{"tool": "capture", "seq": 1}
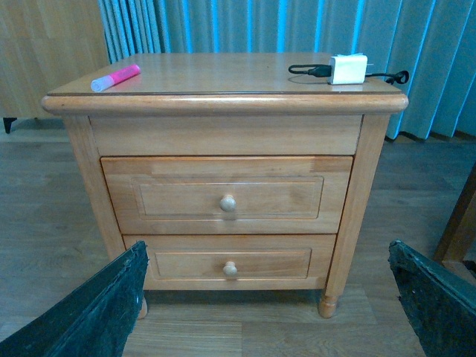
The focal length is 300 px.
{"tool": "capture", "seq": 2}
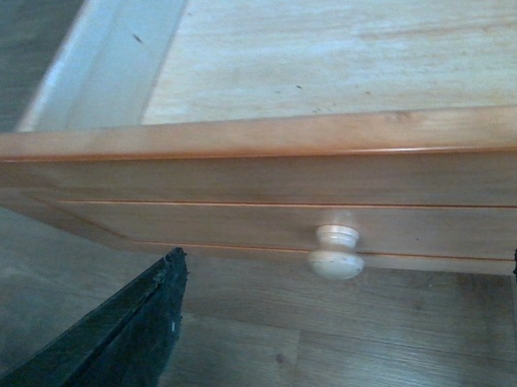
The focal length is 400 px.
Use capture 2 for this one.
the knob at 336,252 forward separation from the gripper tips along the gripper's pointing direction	1.9 inches
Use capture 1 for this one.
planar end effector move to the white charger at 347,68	Right: 5.7 inches, then up: 0.0 inches
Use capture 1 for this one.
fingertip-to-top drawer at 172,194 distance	15.2 inches
